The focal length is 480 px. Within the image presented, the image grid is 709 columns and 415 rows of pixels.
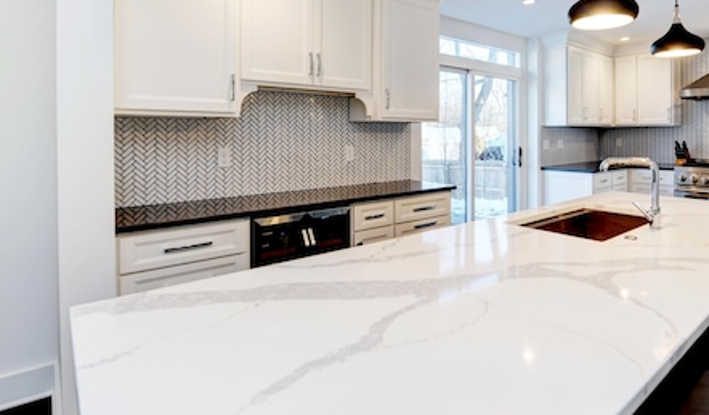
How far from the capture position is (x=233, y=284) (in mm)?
1390

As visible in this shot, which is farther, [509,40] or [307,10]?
[509,40]

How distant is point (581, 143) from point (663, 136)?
37.2 inches

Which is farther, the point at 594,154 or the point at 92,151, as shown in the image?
the point at 594,154

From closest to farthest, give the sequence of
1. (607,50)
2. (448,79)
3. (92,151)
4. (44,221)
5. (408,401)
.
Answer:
1. (408,401)
2. (92,151)
3. (44,221)
4. (448,79)
5. (607,50)

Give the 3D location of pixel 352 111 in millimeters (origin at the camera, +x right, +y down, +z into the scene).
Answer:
(-6, -715, 3554)

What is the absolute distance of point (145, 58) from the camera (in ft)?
7.74

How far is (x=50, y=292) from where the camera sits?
8.34ft

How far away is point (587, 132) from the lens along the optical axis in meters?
5.99

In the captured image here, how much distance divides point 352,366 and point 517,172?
4712 mm

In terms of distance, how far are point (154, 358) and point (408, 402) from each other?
0.49 metres

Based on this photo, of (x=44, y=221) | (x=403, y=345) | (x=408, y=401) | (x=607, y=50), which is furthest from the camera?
(x=607, y=50)

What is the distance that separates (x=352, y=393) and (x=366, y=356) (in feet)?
0.43

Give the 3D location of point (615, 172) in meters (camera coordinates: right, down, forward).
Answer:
(3.03, -0.41, 5.30)

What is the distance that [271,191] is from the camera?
3.25 m

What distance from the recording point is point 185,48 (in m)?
2.47

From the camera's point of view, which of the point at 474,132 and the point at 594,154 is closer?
the point at 474,132

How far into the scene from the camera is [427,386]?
2.58 ft

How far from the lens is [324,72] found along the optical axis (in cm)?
302

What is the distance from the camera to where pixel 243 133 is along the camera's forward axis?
309 cm

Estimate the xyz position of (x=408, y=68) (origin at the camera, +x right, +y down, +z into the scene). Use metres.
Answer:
(0.39, -1.00, 3.39)

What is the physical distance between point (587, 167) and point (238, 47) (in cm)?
413

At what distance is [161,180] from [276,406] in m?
2.30
